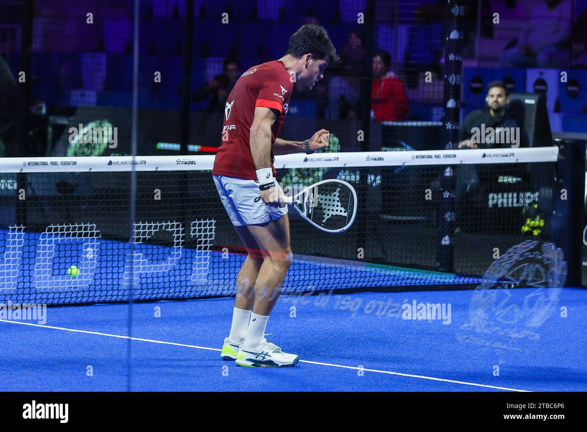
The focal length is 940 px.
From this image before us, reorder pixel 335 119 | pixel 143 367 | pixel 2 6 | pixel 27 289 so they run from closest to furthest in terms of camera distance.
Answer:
pixel 143 367 → pixel 27 289 → pixel 335 119 → pixel 2 6

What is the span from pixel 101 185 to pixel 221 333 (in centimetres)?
426

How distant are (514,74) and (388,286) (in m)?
5.42

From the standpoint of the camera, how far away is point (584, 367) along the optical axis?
18.0ft

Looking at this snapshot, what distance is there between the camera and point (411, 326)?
6672 mm

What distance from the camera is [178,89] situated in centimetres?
1068

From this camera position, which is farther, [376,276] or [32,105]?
[32,105]

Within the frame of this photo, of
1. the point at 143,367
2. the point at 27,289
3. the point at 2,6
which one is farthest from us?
the point at 2,6

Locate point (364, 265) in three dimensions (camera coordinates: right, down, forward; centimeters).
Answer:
(66, 46, 873)

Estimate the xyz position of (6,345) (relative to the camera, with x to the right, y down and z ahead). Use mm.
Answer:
(-1788, 807, 5848)

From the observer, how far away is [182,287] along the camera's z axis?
793 centimetres

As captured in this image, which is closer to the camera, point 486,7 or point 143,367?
point 143,367

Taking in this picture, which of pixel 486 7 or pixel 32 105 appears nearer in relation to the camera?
pixel 32 105

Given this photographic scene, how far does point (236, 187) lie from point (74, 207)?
5.46 meters

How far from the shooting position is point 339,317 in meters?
7.01

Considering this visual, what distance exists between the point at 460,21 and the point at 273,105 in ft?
12.9

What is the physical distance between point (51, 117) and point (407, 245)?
15.1 ft

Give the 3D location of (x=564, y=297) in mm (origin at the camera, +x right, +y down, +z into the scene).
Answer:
(2319, 693, 8016)

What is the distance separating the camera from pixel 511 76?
12484mm

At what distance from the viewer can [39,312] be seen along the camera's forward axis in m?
6.96

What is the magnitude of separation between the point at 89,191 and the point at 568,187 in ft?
16.5

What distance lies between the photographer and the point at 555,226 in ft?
27.9

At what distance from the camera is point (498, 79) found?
12414 mm
